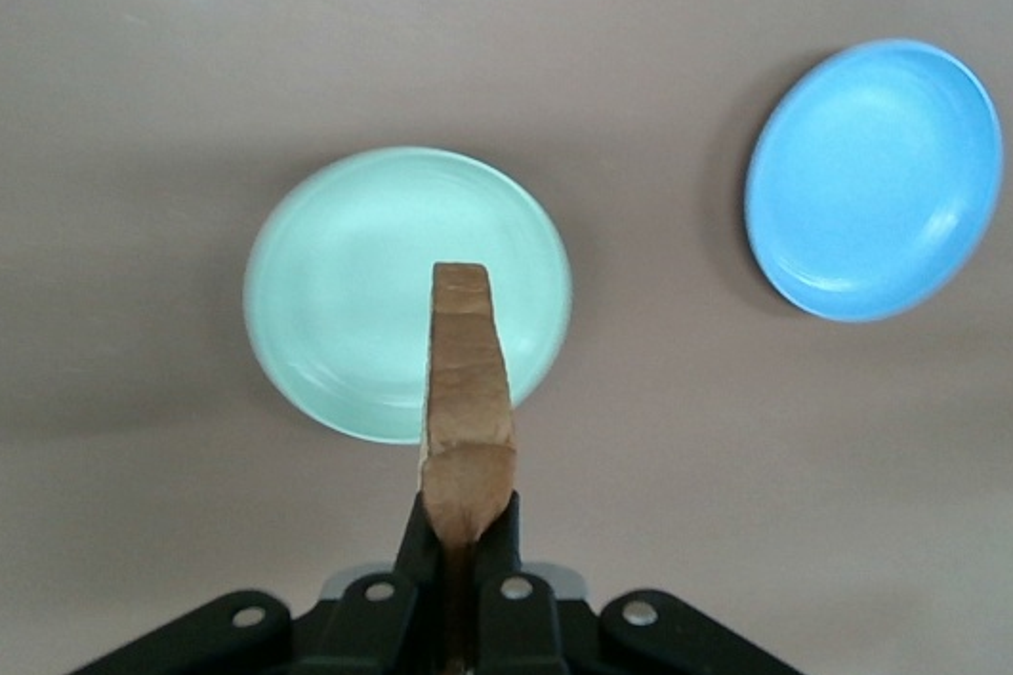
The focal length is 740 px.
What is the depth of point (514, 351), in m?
0.51
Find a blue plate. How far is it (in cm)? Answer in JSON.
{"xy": [876, 163], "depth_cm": 52.7}
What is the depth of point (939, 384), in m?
0.61
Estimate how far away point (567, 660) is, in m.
0.11
